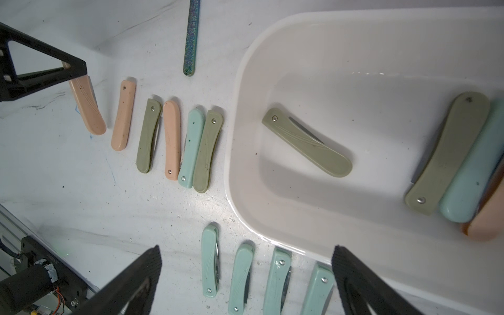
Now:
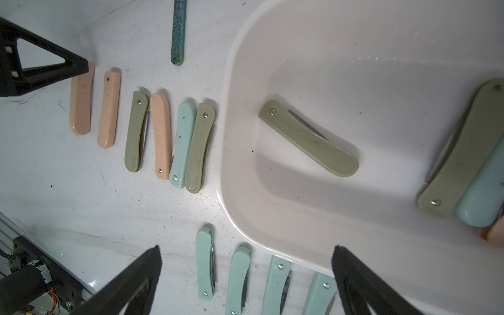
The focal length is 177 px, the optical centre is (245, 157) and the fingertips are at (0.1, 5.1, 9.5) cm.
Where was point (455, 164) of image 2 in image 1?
[436, 166]
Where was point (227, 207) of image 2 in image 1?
[234, 204]
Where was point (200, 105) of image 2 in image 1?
[209, 112]
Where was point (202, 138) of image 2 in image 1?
[210, 141]
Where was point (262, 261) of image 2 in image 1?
[264, 258]
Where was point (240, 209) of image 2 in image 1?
[246, 206]
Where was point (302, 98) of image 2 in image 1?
[301, 106]
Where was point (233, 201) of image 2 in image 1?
[240, 199]
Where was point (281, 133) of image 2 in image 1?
[282, 138]
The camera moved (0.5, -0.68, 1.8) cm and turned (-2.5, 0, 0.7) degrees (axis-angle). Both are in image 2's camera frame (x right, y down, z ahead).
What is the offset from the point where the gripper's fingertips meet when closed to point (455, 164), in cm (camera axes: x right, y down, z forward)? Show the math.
Same point in image 1: (436, 166)
Lens distortion: small
With the camera's turn undone = (436, 166) rotated by (2.5, 0, -0.7) degrees = (436, 156)
Shift in x = 436 - 455 = -19 px
Pixels from centre = 436 - 245 = 191 px
Depth = (focal length · move right - pixels from centre · move ahead) / shift = (177 · 0.5 - 191 · 1.8) / (-19) = (88.5 - 343.8) / (-19) = -255.3 / (-19) = 13.4 cm
Right of the camera = (x - centre x) · depth / focal length = (455 - 245) · 13.4 / 177 = 15.9 cm
Down from the camera = (y - centre y) · depth / focal length = (164 - 157) · 13.4 / 177 = 0.5 cm
Offset = (right, down, depth) - fingertips = (15.9, 0.5, 13.4) - (0.1, 5.1, 9.5) = (15.8, -4.6, 3.9) cm
If I closed now, would that point be between the fingertips? no
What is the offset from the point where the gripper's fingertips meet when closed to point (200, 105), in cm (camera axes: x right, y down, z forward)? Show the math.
Same point in image 1: (209, 112)
Lens distortion: small
With the camera's turn undone = (209, 112) rotated by (2.5, 0, -0.7) degrees = (208, 104)
Shift in x = 208 - 200 = 8 px, too small to triangulate
Depth by eye ≈ 19.8 cm
Right of the camera ≈ -5.1 cm
Down from the camera ≈ -5.4 cm
Offset = (right, down, depth) - fingertips = (-5.1, -5.4, 19.8) - (0.1, 5.1, 9.5) = (-5.2, -10.5, 10.3) cm
If I closed now, would that point be between the fingertips? no
